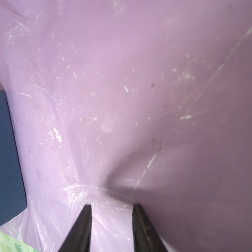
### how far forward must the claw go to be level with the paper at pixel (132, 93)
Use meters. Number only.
0.017

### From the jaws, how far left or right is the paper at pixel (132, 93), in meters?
right 0.013

